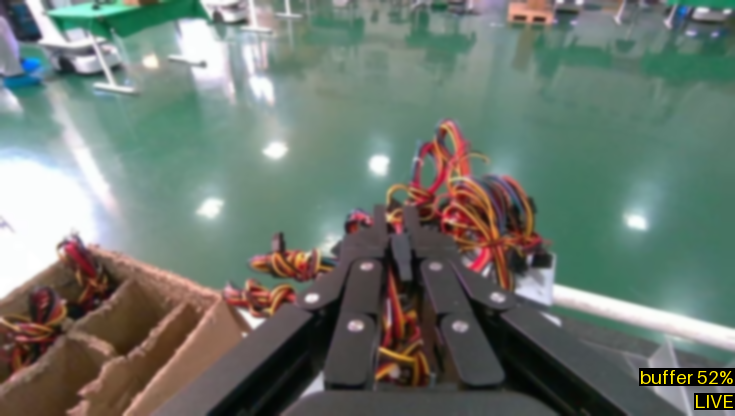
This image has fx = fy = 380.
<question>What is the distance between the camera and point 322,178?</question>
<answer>8.0 feet</answer>
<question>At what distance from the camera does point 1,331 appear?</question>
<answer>1.5 feet</answer>
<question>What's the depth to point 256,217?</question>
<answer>7.0 feet</answer>
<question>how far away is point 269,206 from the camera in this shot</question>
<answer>7.3 feet</answer>
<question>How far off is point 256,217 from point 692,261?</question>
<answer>7.9 feet</answer>
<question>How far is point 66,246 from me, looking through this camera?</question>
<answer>1.7 feet</answer>
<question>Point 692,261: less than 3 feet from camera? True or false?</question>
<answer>False</answer>
